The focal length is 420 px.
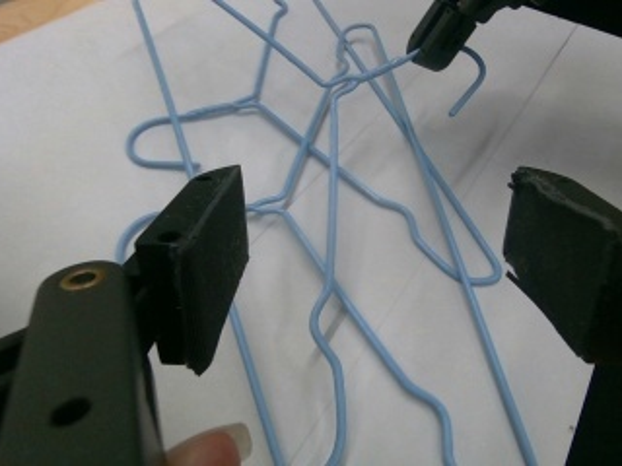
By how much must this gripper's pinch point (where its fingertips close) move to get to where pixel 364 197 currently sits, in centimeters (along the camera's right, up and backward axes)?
(2.2, 2.0, -17.7)

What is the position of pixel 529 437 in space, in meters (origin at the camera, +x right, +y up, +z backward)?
(0.107, -0.101, -0.196)

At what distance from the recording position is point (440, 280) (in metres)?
0.247

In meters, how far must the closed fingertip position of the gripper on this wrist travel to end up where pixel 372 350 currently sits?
0.135

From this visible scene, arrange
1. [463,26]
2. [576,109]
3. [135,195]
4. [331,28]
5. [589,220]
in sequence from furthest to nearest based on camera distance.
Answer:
[331,28] > [576,109] > [135,195] > [463,26] > [589,220]

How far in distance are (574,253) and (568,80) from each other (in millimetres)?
360

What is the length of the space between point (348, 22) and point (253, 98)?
0.149m

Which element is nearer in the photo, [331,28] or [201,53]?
[201,53]

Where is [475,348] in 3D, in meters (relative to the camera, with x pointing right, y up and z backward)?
(0.090, -0.063, -0.222)

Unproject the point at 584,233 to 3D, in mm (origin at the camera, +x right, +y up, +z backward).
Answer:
(54, 0, -78)

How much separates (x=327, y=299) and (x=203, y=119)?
17.6cm

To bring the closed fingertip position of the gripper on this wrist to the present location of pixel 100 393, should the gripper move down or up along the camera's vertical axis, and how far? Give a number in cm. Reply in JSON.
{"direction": "down", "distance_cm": 2.4}

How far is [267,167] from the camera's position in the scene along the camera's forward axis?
0.298 metres

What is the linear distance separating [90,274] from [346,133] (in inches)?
10.35

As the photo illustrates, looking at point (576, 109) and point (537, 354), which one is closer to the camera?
point (537, 354)

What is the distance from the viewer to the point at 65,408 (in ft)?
0.177

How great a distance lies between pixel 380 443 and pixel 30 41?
0.417 metres

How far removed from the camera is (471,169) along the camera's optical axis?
0.976 feet

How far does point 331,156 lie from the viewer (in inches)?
11.87

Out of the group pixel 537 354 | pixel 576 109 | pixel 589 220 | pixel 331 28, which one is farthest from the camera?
pixel 331 28

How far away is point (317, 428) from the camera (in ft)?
0.660

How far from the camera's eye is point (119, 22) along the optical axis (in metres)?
0.401

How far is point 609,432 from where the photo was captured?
19.7 cm

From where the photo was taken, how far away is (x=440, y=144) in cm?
31.3

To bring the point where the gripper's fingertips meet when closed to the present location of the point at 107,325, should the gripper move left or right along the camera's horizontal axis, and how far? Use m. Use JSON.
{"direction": "left", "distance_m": 0.045}

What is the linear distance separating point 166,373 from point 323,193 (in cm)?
14.4
